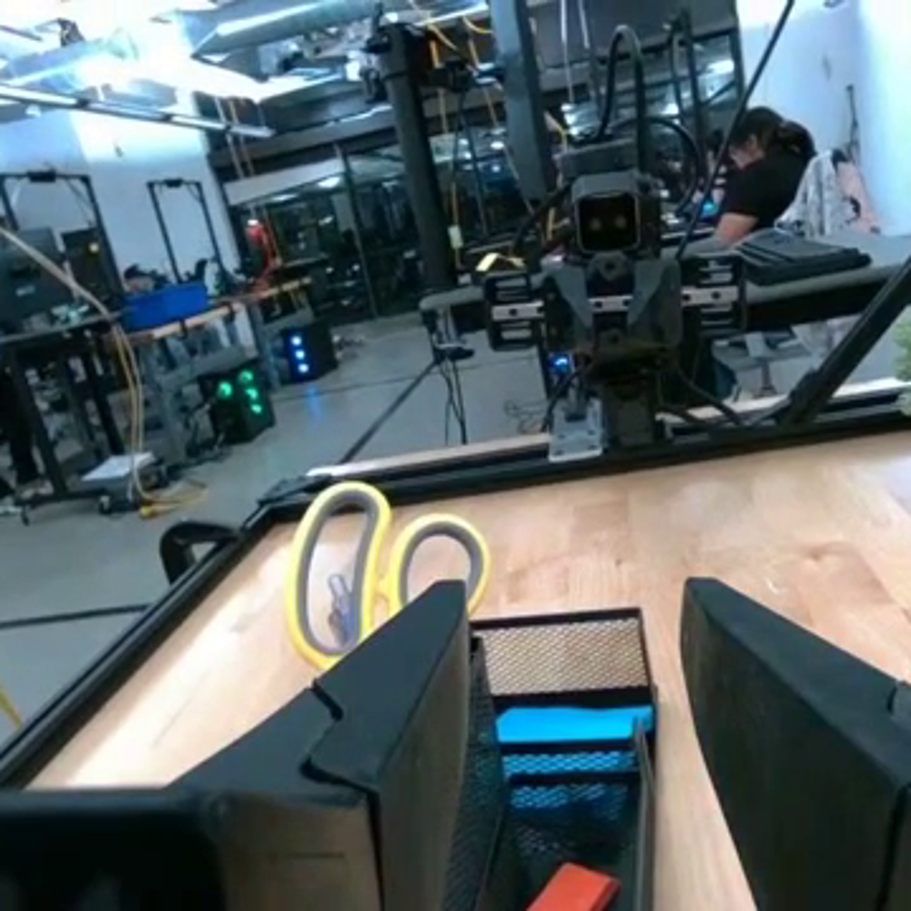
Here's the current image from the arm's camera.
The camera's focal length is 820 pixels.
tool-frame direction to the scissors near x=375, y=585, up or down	down
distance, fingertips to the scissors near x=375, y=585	20.1 centimetres
